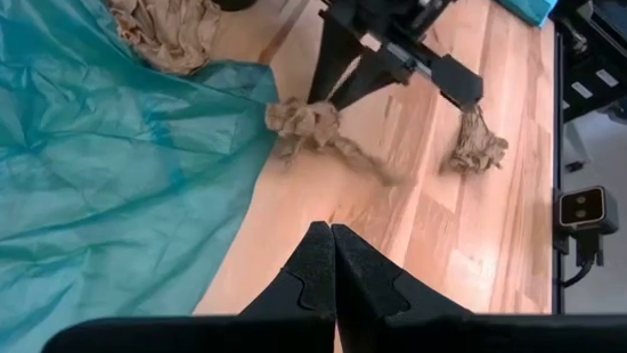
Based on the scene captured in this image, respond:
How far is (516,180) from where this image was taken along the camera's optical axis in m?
0.43

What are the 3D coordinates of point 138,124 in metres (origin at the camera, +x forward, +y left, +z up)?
(0.241, 0.117, 0.035)

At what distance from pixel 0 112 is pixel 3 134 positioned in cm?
1.2

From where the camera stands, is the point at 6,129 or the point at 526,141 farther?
the point at 526,141

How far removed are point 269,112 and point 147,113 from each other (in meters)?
0.09

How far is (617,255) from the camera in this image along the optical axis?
6.387 feet

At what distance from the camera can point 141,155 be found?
23.5 centimetres

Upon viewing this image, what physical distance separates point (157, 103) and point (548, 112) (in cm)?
51.1

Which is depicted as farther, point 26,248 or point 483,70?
point 483,70

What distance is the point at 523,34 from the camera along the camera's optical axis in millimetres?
570

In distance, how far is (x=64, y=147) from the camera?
21.1cm

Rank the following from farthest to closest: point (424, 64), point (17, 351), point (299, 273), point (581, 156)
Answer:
point (581, 156) > point (424, 64) > point (17, 351) > point (299, 273)

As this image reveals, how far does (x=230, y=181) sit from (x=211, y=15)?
125 mm

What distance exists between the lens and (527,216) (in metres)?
0.41

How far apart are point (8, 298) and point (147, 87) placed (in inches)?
5.79

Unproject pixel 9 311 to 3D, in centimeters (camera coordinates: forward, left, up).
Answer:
(17.4, 15.0, -6.6)

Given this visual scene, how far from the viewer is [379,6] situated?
250 mm

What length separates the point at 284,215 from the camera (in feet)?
0.90

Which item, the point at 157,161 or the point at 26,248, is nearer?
the point at 26,248

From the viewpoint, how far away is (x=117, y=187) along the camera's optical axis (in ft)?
0.72

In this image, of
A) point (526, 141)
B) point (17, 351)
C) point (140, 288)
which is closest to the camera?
point (17, 351)

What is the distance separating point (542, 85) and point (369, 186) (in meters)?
0.38

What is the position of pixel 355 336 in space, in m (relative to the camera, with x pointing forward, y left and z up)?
(0.075, -0.008, -0.033)
